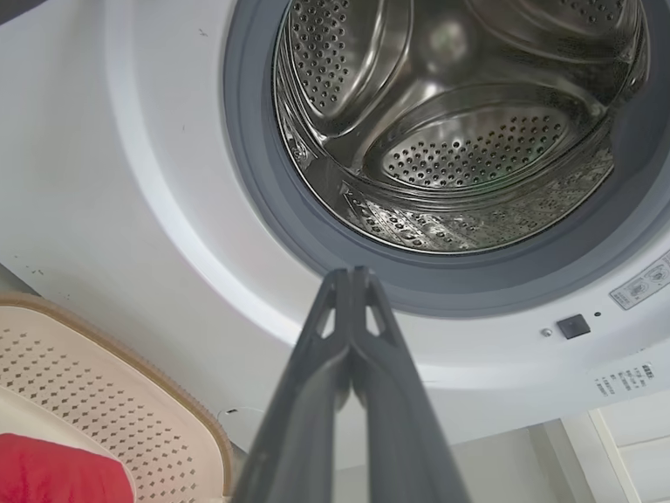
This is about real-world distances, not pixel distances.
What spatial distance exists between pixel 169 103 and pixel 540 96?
0.552 metres

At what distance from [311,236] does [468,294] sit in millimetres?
152

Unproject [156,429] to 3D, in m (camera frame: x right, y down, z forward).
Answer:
(-0.188, 0.188, 0.458)

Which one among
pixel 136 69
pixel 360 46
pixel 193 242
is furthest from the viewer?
pixel 360 46

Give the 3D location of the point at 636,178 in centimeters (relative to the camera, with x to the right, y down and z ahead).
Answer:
(23.1, -5.6, 31.4)

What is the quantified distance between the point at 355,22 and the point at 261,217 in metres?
0.406

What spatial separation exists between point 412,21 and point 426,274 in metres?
0.404

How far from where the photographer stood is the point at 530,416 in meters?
0.425

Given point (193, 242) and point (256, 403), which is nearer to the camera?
point (193, 242)

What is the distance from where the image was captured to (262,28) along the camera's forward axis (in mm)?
296

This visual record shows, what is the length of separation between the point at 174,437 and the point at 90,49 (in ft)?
1.215

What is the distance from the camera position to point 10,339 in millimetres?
397

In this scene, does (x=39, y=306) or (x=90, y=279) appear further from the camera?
(x=90, y=279)

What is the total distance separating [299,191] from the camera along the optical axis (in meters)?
0.409

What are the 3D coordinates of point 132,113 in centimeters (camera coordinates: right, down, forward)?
(-15.9, -10.8, 34.4)

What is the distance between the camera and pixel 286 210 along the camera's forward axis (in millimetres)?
377

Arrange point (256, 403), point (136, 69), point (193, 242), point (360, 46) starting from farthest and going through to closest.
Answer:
point (360, 46) > point (256, 403) > point (193, 242) > point (136, 69)

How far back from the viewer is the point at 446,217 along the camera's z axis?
738 millimetres

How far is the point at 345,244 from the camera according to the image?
41.5 centimetres

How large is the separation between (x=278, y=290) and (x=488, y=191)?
48.0cm

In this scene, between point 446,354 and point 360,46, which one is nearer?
point 446,354

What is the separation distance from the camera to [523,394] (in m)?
0.407

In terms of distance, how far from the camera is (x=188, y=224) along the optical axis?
1.327ft
